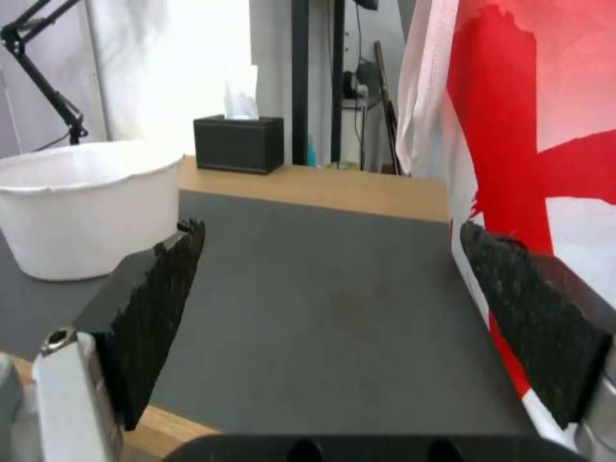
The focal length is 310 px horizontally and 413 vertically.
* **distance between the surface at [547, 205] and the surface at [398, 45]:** 113 inches
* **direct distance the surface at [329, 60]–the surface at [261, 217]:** 42 inches
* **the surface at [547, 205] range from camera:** 7 inches
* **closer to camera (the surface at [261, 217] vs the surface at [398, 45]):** the surface at [261, 217]
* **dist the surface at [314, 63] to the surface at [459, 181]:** 43 inches
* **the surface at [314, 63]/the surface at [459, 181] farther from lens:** the surface at [314, 63]
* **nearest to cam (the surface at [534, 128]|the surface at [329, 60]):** the surface at [534, 128]
